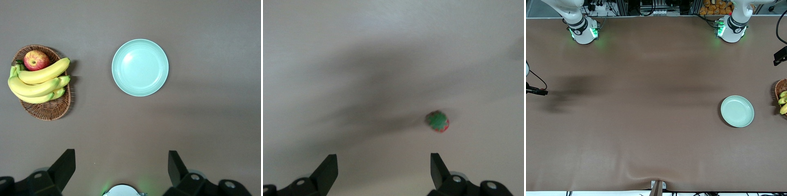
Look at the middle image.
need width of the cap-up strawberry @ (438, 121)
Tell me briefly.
That'd be about 3.7 centimetres.
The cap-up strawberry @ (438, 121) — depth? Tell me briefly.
Estimated at 25.1 centimetres.
